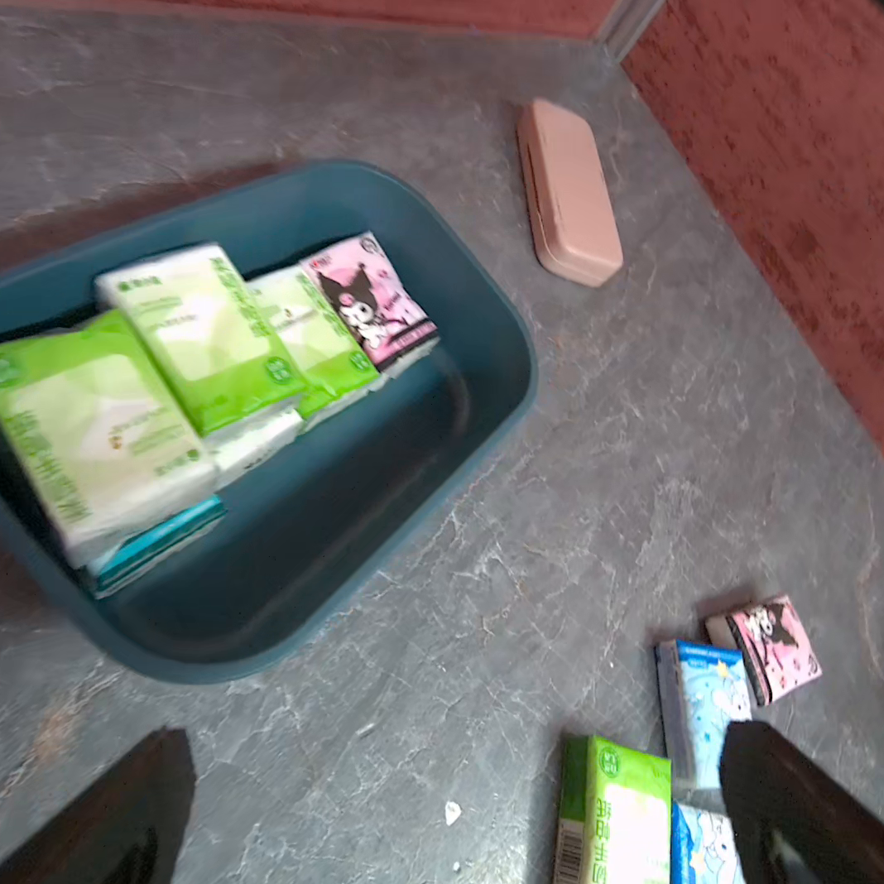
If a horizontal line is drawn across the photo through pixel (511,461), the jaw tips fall below it.
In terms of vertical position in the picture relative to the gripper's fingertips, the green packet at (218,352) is further up.
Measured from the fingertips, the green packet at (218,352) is 0.19 meters away.
